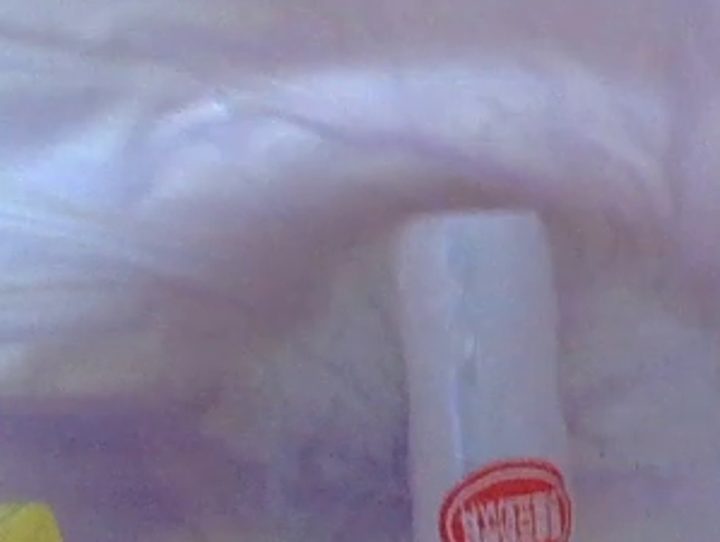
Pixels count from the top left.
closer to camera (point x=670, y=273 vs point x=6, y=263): Point x=6, y=263.
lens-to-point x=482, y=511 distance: 0.30 m.
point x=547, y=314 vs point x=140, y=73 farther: Point x=547, y=314.
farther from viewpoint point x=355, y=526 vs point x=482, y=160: Point x=355, y=526.
